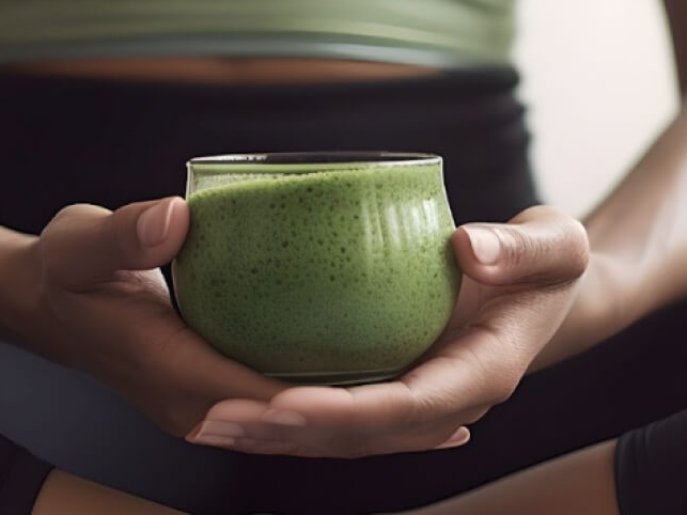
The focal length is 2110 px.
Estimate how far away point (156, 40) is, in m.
1.058
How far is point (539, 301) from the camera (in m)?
0.773
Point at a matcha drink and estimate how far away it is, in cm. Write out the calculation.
Location: (317, 263)
Edge pixels: (181, 255), (458, 269)
Size in pixels = sqrt((458 - 181)^2 + (269 - 255)^2) = 277 px
True size: about 9.5 cm
Depth = focal length * true size / size in pixels = 2110 * 9.5 / 277 = 72.4 cm
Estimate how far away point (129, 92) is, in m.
1.031
